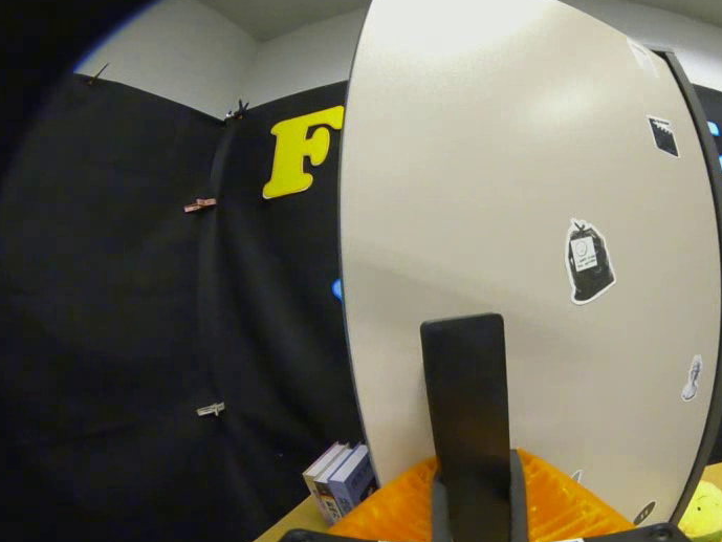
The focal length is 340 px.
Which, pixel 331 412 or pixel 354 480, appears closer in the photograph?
pixel 354 480

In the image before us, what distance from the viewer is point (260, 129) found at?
999 mm

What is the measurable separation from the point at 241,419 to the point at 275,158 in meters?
0.845

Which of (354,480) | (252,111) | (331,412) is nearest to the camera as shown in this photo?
(354,480)

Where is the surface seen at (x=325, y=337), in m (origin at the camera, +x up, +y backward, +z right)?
(-0.181, -0.839, -0.093)

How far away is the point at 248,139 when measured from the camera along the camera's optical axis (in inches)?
39.73

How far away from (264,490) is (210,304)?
2.146 ft

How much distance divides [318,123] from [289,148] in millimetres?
112

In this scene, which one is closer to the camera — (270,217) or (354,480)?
(354,480)

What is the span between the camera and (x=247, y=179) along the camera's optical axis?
980mm

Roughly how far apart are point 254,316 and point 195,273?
25.8 centimetres

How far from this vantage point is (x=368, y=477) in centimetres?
52.6

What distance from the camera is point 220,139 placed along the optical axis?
3.386ft

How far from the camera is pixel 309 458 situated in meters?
0.836

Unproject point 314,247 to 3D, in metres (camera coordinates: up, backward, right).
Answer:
(0.067, -0.869, -0.119)

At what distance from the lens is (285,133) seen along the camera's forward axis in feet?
3.137

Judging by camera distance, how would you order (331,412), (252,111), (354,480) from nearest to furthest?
(354,480) → (331,412) → (252,111)

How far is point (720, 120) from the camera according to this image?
51.6cm

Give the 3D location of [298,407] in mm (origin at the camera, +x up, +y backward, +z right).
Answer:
(-401, -857, -194)

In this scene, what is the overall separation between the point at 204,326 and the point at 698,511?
1.268 metres

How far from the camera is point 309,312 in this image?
86.1 cm

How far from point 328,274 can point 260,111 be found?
70.8 cm

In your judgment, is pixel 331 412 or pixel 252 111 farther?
pixel 252 111
